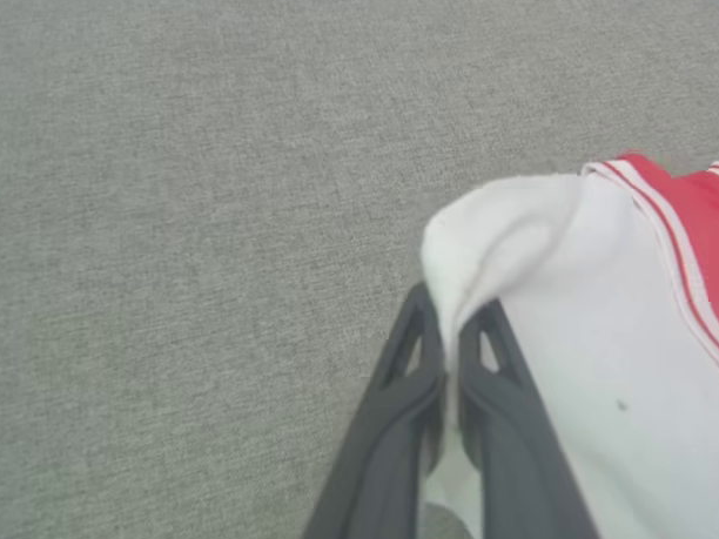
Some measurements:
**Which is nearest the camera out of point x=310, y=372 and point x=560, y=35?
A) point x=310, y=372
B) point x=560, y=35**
A)

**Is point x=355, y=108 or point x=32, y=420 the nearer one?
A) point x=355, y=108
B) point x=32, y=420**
B)

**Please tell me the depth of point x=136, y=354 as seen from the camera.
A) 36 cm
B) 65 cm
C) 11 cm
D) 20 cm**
D)

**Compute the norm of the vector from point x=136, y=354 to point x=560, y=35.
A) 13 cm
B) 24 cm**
B)

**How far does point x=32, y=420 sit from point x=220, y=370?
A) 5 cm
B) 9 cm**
A)

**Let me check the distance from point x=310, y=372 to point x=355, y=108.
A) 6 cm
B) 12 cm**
B)

